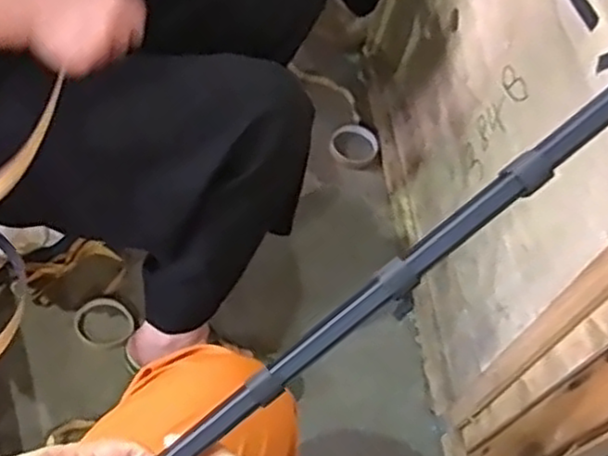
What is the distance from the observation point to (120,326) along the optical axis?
1.022 metres

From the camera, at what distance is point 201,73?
65.7cm

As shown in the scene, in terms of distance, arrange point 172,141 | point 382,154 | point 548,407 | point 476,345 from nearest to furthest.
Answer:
point 172,141
point 548,407
point 476,345
point 382,154

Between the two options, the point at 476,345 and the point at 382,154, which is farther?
the point at 382,154

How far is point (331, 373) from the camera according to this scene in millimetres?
1076

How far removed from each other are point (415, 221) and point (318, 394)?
306 mm

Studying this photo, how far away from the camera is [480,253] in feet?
3.169

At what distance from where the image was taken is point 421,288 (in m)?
1.143

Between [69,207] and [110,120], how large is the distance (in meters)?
0.108

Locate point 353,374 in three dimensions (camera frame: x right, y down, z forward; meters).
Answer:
(0.072, 0.219, 1.075)

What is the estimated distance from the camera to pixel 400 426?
1025mm

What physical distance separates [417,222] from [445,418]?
298 millimetres

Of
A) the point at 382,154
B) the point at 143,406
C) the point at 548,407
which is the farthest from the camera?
the point at 382,154

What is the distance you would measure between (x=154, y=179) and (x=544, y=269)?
0.424 meters

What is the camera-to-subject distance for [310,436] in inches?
40.13

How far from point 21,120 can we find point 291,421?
37.0cm

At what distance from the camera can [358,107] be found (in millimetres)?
1331

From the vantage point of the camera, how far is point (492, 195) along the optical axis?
1.228ft

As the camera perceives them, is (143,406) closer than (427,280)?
Yes

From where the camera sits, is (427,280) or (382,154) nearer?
(427,280)

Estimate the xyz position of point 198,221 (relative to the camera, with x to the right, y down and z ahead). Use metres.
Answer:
(-0.106, -0.006, 0.719)

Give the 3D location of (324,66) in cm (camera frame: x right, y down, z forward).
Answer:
(3.2, -28.9, 136.7)

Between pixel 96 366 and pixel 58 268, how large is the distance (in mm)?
163
